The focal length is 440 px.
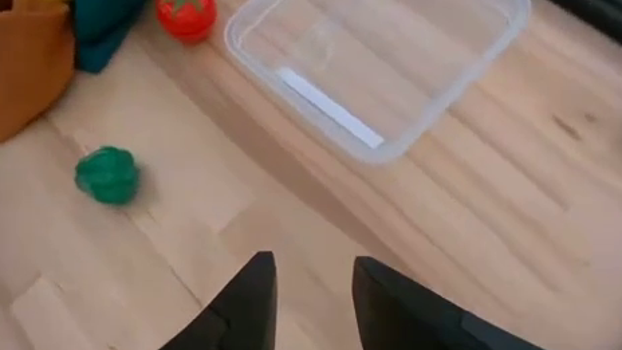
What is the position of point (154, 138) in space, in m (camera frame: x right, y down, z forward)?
(-0.145, -0.034, 0.396)

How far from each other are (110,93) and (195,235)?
17.3cm

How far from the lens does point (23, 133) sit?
0.412 m

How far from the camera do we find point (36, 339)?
34.5 centimetres

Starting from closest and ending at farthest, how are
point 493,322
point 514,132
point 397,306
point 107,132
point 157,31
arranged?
point 397,306
point 493,322
point 514,132
point 107,132
point 157,31

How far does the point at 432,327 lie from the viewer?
7.1 centimetres

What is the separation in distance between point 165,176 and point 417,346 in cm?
34.5

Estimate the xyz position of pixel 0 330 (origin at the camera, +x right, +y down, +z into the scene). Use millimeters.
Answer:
(-273, 136, 350)

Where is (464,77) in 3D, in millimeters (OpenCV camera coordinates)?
(129, -82, 389)

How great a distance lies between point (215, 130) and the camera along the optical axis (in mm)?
394

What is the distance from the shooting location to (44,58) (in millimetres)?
381

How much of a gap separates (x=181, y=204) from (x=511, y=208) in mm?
268

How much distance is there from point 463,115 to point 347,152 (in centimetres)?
9.9

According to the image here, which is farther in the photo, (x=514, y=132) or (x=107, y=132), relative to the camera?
(x=107, y=132)

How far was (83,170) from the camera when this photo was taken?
35.1cm

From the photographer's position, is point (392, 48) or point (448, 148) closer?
point (448, 148)

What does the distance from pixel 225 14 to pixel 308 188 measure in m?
0.199

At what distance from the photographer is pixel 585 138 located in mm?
363

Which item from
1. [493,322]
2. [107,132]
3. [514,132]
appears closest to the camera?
[493,322]

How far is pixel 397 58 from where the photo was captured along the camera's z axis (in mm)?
401

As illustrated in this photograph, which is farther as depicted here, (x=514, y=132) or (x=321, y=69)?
(x=321, y=69)

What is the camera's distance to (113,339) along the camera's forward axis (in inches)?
13.38

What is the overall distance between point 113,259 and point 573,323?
36.1cm
